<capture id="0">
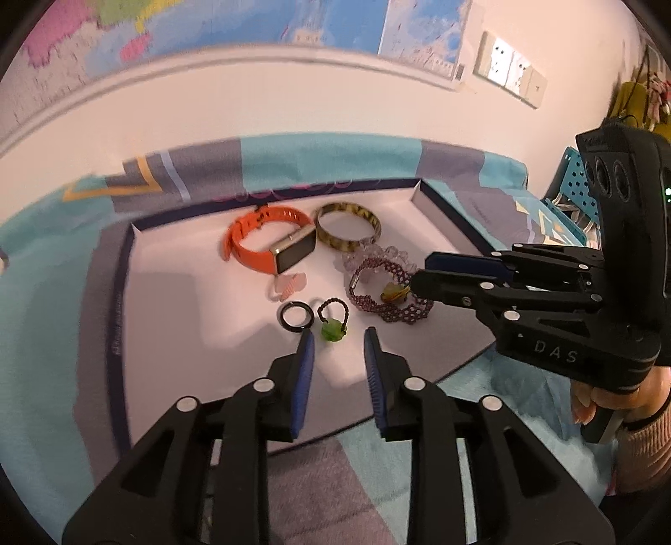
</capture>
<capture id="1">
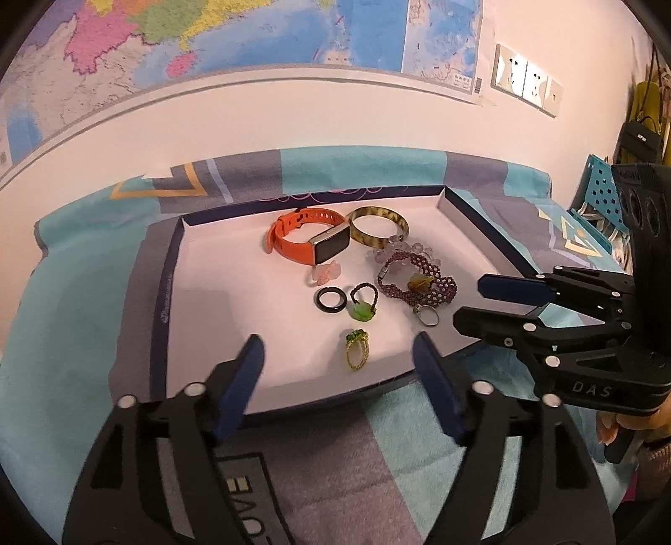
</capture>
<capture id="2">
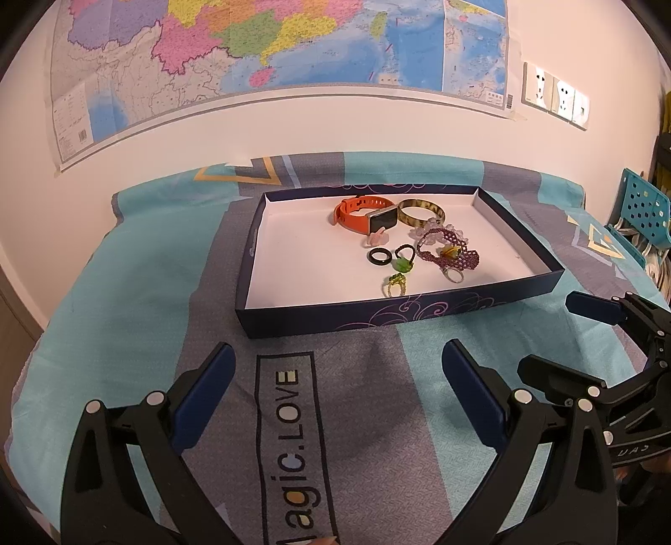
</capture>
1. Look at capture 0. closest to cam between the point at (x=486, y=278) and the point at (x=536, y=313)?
The point at (x=536, y=313)
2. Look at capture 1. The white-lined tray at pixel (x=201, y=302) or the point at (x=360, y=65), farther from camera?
The point at (x=360, y=65)
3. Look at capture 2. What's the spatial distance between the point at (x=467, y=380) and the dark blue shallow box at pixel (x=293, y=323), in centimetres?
11.7 cm
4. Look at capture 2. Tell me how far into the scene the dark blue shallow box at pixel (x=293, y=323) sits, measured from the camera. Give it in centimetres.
16.9 cm
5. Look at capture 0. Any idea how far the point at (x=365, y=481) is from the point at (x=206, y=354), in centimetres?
11.8 cm
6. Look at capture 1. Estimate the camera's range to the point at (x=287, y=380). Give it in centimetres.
14.2 cm
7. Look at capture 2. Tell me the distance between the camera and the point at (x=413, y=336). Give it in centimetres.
17.9 cm
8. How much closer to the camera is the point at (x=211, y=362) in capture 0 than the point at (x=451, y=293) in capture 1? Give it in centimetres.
5.8 cm
